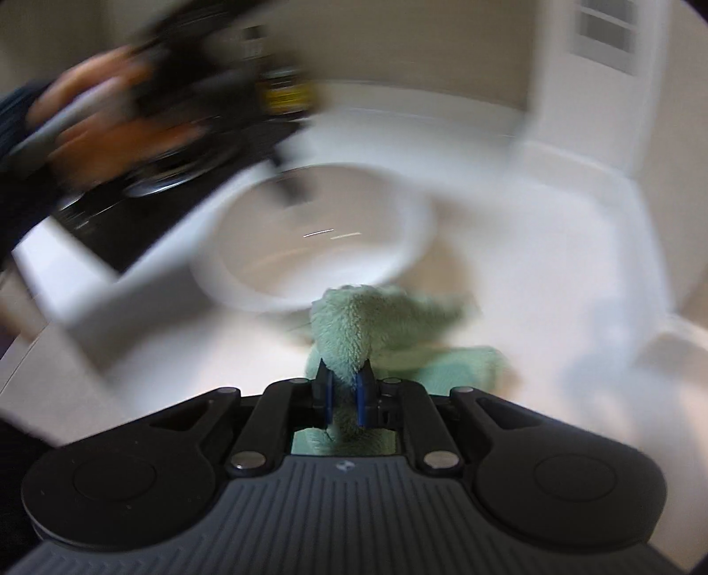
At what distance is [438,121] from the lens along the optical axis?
487 millimetres

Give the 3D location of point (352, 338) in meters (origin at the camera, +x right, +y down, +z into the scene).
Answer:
(0.003, 0.019, 0.119)

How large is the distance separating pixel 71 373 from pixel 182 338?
13.5 centimetres

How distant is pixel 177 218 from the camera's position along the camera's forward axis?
1.184 feet

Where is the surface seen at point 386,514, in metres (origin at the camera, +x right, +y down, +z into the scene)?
(0.006, 0.036, 0.042)

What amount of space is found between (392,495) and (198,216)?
378mm

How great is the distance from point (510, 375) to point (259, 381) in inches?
6.90

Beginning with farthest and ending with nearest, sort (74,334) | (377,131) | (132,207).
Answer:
(377,131), (132,207), (74,334)

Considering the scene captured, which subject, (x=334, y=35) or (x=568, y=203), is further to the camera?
(x=334, y=35)

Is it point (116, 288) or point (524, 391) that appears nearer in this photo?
point (524, 391)

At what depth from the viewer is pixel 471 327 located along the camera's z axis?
0.766 feet

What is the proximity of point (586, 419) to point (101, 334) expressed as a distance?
414 millimetres

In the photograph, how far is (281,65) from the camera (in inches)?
19.93

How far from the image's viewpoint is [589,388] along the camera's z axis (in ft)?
0.603

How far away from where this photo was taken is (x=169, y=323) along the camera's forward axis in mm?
257

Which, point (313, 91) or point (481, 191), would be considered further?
point (313, 91)

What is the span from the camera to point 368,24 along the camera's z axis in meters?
0.435

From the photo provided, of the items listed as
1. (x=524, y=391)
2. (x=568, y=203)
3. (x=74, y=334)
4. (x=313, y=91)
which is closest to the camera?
(x=524, y=391)

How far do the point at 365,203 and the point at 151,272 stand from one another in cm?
22.8

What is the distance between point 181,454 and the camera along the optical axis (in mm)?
52

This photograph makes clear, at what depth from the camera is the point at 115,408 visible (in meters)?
0.204

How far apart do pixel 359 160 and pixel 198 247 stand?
22.8cm

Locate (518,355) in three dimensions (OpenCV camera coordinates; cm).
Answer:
(12.6, 5.1, 21.2)
